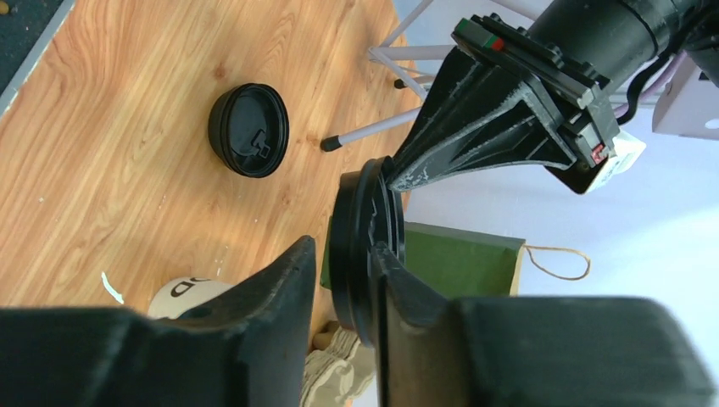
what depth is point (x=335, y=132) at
53.9cm

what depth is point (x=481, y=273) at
45.2cm

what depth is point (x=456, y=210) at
82.3cm

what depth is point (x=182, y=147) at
32.0cm

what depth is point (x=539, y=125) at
19.1cm

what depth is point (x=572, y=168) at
25.9cm

